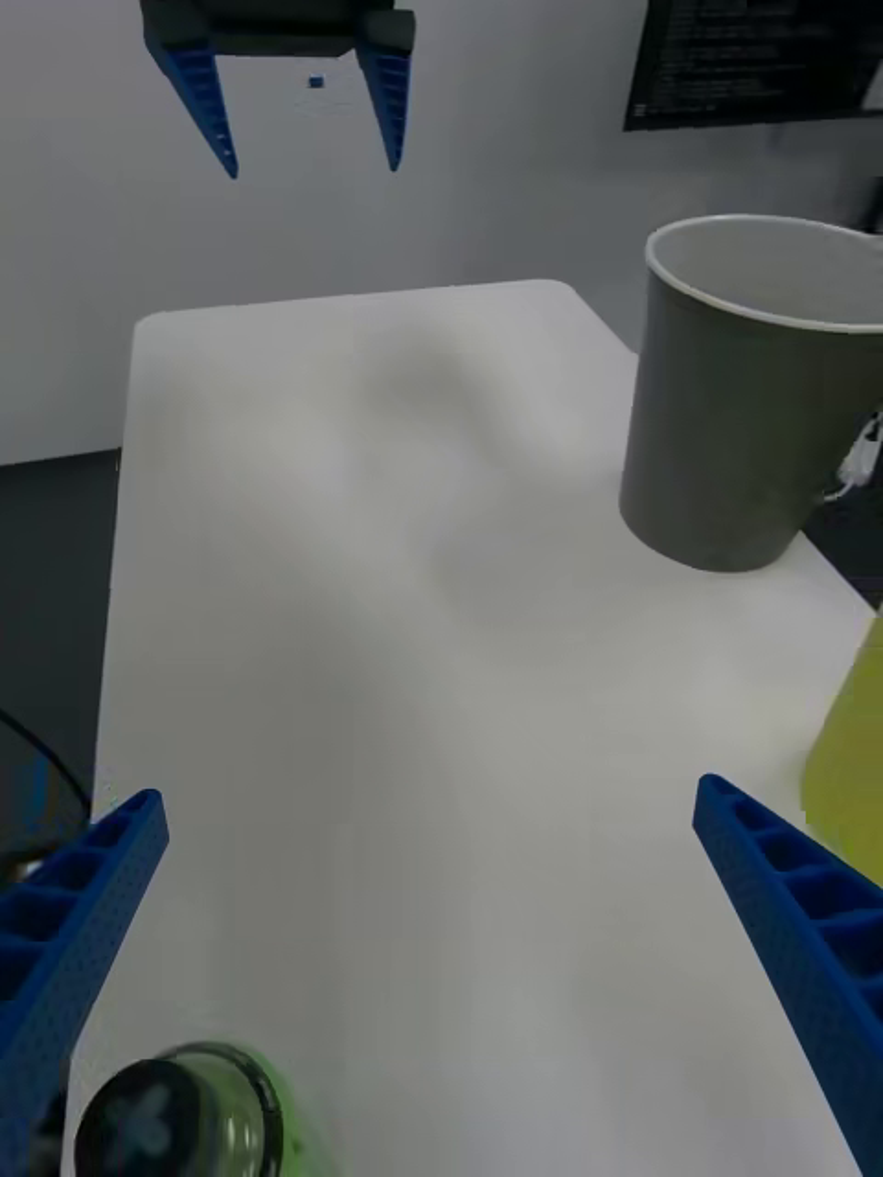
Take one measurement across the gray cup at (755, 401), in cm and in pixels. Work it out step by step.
Real size ~ 28.7 cm
Opposite edges: (738, 571), (775, 218)
Apparent size = sqrt((775 - 738)**2 + (571 - 218)**2) = 355 px
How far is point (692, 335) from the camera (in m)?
0.490
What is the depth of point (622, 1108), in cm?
34.4
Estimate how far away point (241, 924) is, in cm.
40.0
